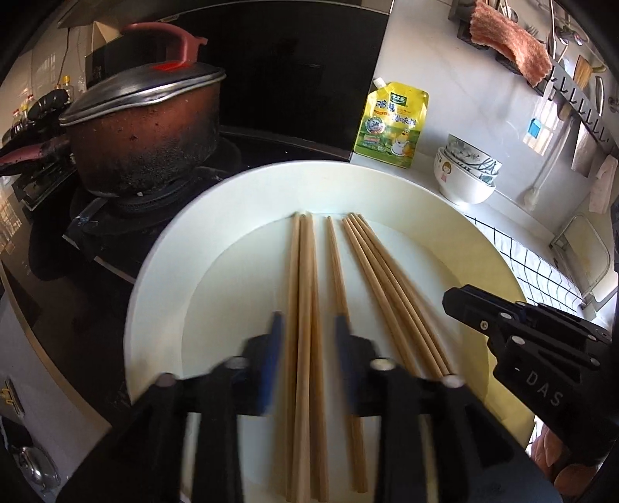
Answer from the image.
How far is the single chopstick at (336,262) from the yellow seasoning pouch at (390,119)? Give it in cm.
About 36.4 centimeters, straight-line.
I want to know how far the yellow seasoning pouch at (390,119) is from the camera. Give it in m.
0.389 meters or so.
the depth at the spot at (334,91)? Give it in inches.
Around 13.1 inches.
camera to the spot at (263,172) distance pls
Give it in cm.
18.1 centimeters from the camera.
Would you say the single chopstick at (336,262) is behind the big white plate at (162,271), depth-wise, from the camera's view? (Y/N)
Y
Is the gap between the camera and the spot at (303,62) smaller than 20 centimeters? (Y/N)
N
